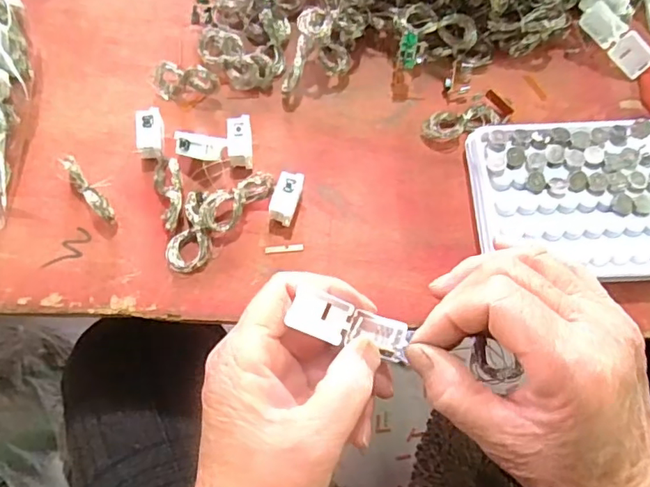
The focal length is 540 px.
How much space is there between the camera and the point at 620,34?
1.145 feet

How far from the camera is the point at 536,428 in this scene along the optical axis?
8.32 inches

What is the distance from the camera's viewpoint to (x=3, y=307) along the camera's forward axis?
0.300 metres

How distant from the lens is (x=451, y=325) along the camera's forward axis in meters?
0.223

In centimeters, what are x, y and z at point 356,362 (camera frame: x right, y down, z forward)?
(1.3, 4.9, 22.2)

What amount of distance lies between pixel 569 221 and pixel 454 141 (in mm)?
84

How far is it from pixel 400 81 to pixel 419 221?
0.100m

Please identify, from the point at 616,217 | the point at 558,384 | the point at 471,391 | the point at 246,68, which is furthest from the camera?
the point at 246,68

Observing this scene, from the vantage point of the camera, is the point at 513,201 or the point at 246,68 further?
the point at 246,68

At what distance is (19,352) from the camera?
59.5cm

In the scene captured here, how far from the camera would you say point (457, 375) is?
0.727 feet

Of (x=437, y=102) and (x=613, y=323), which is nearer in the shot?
(x=613, y=323)

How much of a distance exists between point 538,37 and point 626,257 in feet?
0.495

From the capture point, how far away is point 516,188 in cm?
30.8

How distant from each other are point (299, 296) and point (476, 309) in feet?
0.241

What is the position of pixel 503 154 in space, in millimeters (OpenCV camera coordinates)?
(103, -51, 313)

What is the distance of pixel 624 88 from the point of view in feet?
1.178

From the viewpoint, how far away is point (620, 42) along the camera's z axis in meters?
0.352

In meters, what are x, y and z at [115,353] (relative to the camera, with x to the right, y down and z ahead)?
(-0.157, 0.083, 0.406)

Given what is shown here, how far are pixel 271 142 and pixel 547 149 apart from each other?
0.538ft

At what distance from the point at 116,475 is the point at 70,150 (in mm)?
218

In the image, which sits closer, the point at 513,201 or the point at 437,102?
the point at 513,201

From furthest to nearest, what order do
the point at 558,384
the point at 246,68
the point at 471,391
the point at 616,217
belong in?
the point at 246,68, the point at 616,217, the point at 471,391, the point at 558,384
